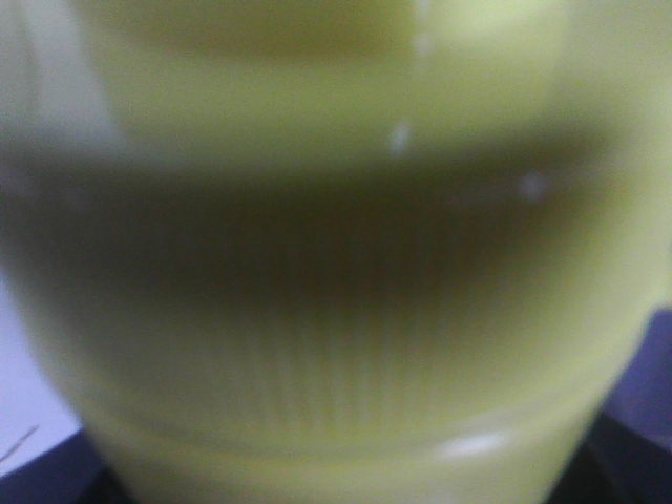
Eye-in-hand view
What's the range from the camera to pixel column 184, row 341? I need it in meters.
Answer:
0.087m
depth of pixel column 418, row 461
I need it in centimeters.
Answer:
10.0cm
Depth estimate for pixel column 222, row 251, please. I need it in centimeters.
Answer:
10.4cm
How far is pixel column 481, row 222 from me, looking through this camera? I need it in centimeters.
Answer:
14.0cm
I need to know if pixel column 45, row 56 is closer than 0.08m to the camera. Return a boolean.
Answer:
false
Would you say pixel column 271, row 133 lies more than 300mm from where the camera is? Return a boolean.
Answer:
false
